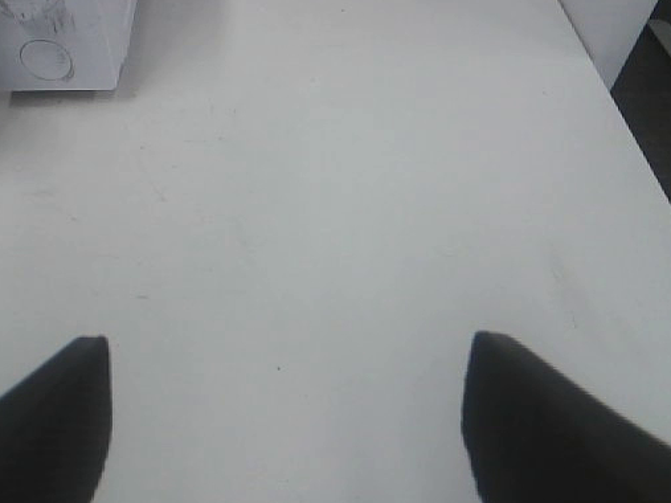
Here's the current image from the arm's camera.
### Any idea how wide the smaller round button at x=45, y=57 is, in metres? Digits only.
0.035

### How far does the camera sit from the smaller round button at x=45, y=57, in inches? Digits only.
18.9

